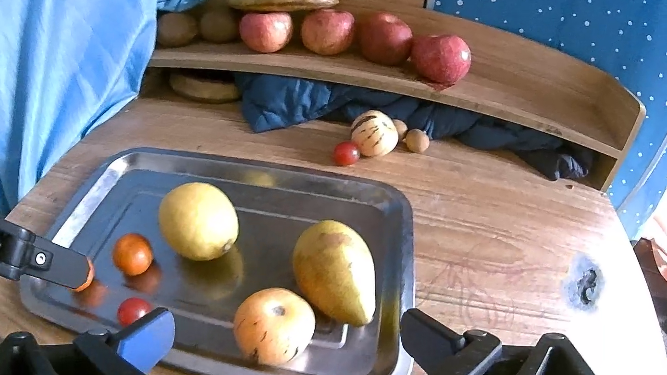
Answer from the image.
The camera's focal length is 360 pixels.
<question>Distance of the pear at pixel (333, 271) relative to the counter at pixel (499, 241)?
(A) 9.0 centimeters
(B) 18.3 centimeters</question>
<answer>B</answer>
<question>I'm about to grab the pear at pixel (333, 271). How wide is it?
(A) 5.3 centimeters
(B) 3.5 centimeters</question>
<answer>A</answer>
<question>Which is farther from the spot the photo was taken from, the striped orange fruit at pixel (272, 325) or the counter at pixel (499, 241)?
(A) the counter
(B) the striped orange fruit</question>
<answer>A</answer>
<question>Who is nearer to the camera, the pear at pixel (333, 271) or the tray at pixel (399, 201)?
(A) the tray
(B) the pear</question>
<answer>B</answer>
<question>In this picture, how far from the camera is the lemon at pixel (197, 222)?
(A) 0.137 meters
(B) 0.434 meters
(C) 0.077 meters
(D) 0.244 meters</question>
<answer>D</answer>
